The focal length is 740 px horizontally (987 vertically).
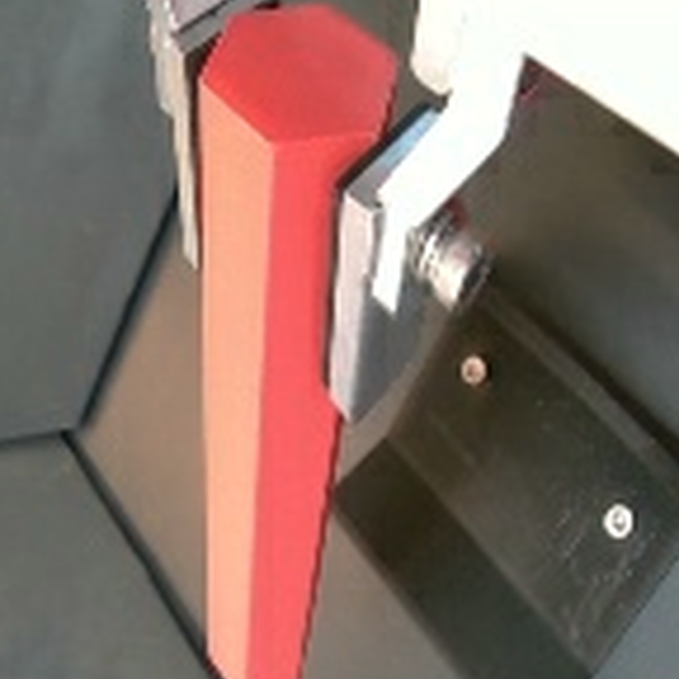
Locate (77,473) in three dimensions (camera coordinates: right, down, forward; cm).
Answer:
(-16.9, 6.5, 45.6)

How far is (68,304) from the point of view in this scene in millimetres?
437

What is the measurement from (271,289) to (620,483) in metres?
0.225

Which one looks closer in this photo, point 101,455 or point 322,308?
point 322,308

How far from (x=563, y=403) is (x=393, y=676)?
0.128 m

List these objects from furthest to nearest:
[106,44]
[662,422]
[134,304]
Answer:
[134,304] → [106,44] → [662,422]

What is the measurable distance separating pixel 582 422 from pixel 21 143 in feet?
1.031

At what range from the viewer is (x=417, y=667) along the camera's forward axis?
0.350 meters

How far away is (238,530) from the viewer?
16.7cm

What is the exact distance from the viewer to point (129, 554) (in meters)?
0.431

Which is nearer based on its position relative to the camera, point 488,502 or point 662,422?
point 662,422

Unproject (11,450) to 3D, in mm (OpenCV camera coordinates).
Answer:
(-216, 54, 462)

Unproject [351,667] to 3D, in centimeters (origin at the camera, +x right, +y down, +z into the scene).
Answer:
(0.6, 12.5, 36.6)

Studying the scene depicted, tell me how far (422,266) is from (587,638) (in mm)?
241

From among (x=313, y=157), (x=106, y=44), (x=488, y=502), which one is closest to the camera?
(x=313, y=157)

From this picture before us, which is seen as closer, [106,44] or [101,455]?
[106,44]

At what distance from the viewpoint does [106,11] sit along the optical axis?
395mm

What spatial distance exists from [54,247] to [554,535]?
300 millimetres

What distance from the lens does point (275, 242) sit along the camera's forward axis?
119mm

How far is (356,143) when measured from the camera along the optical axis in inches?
4.55

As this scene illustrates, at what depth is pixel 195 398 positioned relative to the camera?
42.1 centimetres

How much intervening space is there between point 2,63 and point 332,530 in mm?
260

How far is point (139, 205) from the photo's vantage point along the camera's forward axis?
0.425m
